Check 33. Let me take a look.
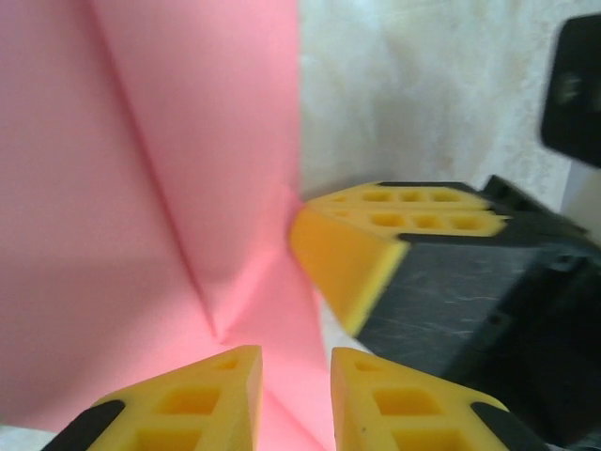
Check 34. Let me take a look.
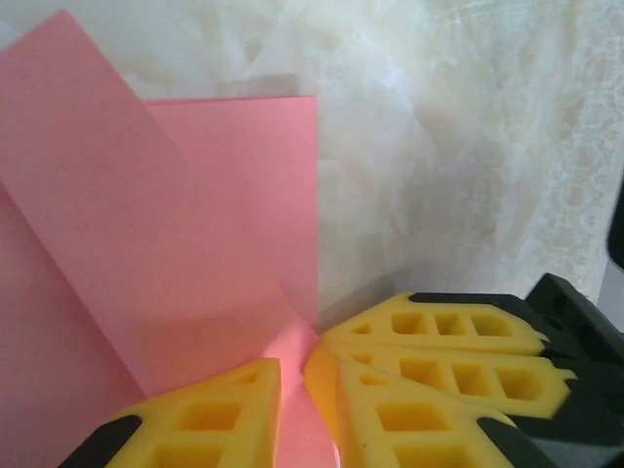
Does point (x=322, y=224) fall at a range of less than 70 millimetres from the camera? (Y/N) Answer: N
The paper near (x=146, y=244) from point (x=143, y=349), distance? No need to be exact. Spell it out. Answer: Twenty millimetres
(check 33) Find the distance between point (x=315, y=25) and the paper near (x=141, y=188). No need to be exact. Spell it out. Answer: Eighty millimetres
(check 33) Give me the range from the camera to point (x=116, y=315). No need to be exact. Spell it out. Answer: Ninety-five millimetres
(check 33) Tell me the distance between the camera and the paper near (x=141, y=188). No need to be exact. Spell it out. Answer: Ninety-three millimetres
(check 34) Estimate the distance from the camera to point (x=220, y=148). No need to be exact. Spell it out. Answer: Eighty-two millimetres
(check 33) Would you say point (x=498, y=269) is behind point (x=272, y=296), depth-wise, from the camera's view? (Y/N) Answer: N
